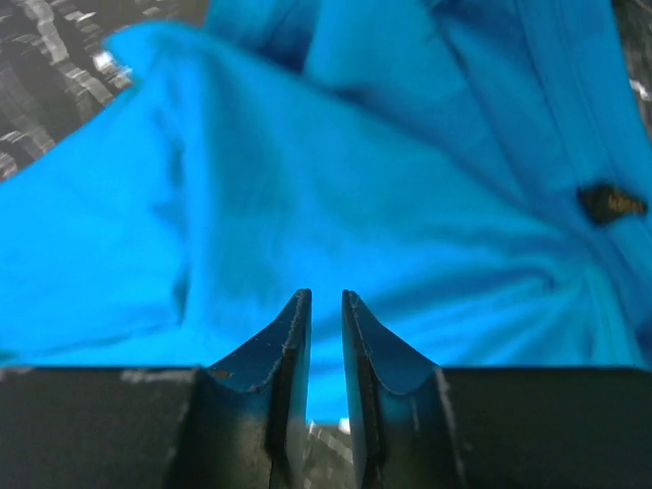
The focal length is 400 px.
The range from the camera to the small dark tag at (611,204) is 5 inches.
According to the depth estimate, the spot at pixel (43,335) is 14 inches from the camera.
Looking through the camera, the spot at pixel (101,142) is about 8 inches away.
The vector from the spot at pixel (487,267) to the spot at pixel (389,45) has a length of 4 inches.
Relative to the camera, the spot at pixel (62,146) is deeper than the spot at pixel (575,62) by 4 inches.
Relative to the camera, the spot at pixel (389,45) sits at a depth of 5 inches.
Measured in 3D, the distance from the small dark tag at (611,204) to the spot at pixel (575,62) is 2 inches.
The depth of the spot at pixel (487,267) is 6 inches.
